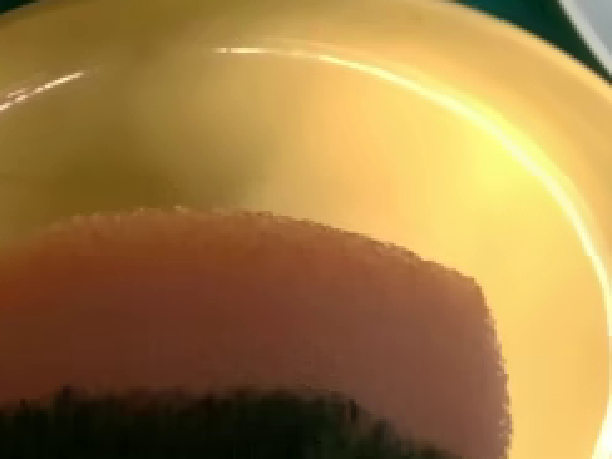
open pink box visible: no
sponge in frame: yes
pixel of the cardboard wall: cardboard wall not visible
can see the yellow-green plate: yes
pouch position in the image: pouch not visible
